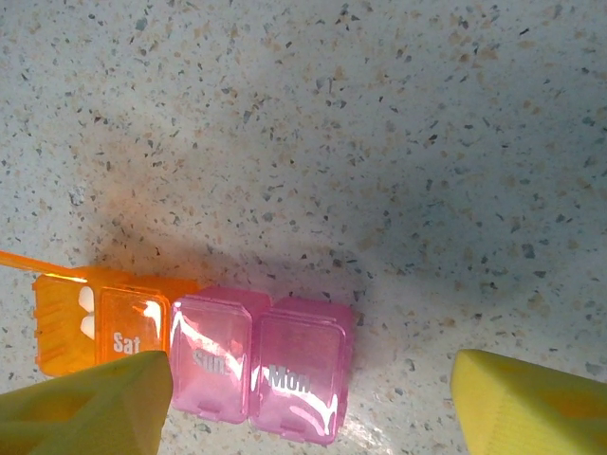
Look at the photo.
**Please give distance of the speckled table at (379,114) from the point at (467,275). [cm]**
5.8

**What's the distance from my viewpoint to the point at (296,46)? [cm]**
12.3

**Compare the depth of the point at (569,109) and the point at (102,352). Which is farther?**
point at (102,352)

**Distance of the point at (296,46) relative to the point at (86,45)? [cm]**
8.5

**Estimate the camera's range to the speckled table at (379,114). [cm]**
11.8

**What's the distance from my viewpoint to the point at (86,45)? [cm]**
14.3

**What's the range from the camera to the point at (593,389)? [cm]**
6.9

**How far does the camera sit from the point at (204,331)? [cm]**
11.6

